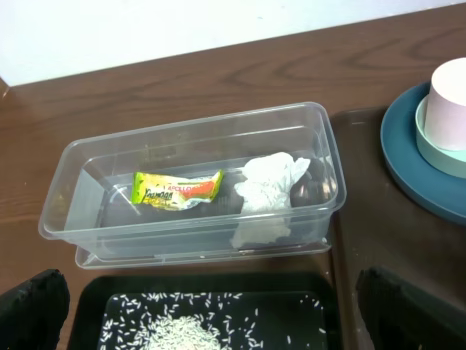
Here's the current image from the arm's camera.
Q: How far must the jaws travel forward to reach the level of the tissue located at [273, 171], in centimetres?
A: 28.3 cm.
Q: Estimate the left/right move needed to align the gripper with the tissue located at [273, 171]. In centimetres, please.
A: Right by 7.6 cm.
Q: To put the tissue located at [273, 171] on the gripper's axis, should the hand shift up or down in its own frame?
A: Down.
